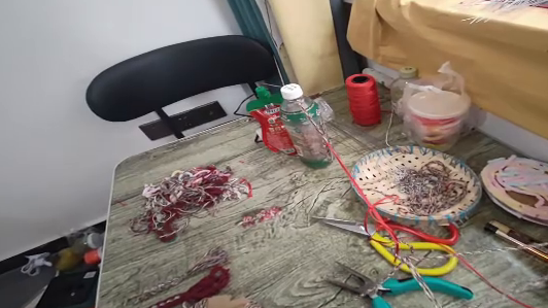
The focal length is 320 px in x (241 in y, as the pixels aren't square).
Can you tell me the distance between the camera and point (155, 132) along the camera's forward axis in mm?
1094

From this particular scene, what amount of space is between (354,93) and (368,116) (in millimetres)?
73

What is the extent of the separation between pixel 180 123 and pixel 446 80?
2.794 feet

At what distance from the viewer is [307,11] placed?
0.590 m

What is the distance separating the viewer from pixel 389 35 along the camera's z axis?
541mm

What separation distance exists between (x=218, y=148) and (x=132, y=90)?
0.285 m

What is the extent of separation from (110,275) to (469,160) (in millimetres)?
605

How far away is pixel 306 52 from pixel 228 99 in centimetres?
47.5

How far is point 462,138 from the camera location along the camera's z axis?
568mm

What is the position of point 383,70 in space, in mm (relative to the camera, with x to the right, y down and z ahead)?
(280, -282, 771)

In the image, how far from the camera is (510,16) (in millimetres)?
317

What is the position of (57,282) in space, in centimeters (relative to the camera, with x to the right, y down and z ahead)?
(-70.0, 53.7, 132.1)

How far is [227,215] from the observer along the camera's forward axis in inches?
23.57

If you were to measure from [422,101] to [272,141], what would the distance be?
0.968ft

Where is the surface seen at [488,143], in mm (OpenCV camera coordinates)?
(379, -22, 547)

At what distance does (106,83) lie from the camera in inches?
30.37

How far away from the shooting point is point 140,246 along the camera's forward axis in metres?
0.602

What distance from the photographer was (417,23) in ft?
1.409
